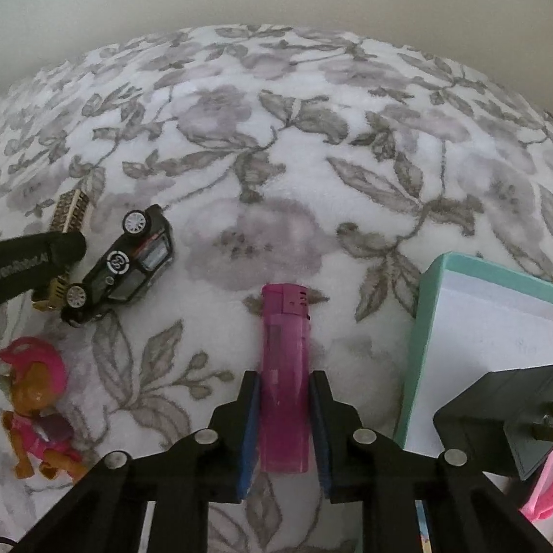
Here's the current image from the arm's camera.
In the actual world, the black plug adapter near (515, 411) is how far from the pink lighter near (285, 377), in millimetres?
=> Just about 87 mm.
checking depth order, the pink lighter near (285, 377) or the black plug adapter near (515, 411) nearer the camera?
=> Pretty sure it's the black plug adapter.
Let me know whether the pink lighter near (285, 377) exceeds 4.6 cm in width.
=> No.
